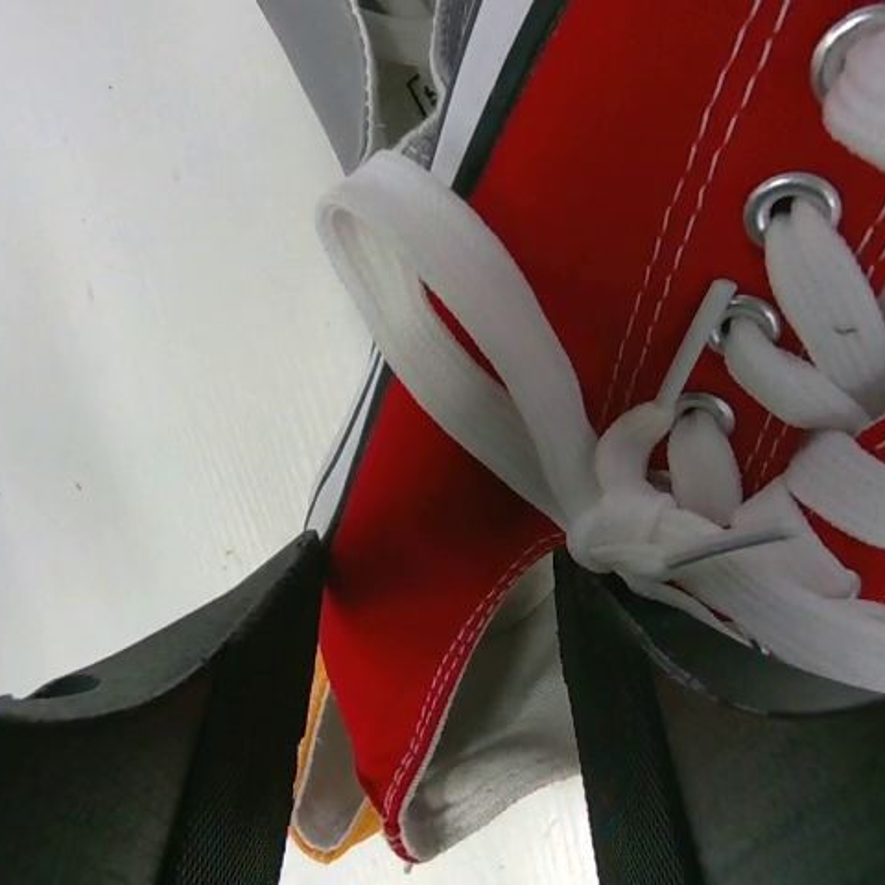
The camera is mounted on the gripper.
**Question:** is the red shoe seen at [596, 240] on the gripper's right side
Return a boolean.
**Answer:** true

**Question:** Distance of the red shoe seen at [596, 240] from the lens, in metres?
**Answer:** 0.096 meters

